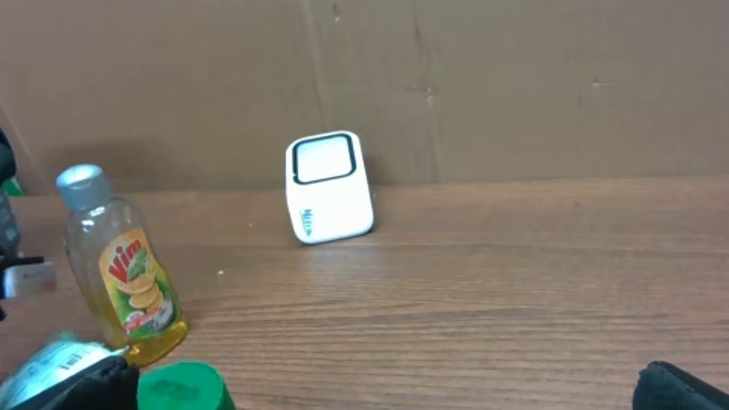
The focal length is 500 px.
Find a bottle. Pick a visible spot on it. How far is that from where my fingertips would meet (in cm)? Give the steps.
Where the fingertips would meet: at (398, 385), depth ≈ 9.5 cm
Bottle: at (123, 279), depth ≈ 38.1 cm
Ahead = object depth − fingertip depth = 38.1 − 9.5 = 28.6 cm
Right of the fingertips ≈ -21.3 cm
Down from the fingertips ≈ 2.4 cm
Straight-line distance = √(ahead² + right² + down²) = √(28.6² + (-21.3)² + 2.4²) = 35.7 cm
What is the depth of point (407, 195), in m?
0.637
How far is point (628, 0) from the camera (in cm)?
50.1
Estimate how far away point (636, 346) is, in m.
0.342
